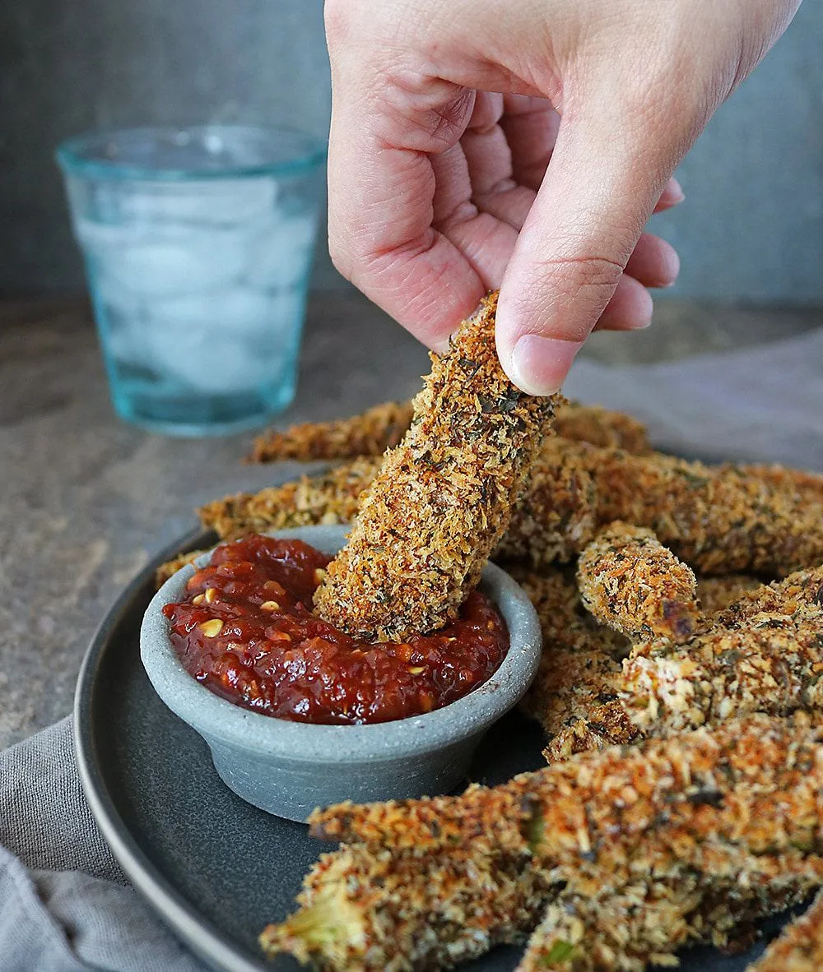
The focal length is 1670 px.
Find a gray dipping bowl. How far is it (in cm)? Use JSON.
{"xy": [338, 751], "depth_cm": 31.1}
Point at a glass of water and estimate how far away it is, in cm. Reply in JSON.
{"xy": [197, 266], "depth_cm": 50.0}
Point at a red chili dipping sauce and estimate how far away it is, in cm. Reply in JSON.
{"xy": [313, 653], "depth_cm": 32.4}
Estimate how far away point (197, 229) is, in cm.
49.2
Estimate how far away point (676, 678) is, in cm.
30.7
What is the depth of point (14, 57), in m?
0.619
